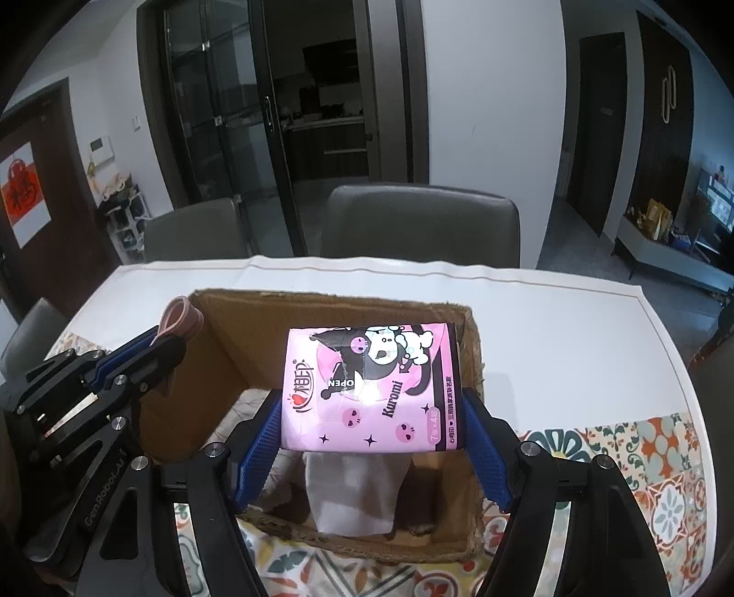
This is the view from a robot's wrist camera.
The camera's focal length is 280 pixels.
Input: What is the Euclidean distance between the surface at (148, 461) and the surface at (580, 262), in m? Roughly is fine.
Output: 2.33
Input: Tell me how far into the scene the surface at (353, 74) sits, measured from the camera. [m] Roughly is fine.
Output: 2.33
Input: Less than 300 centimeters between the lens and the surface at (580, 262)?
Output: yep
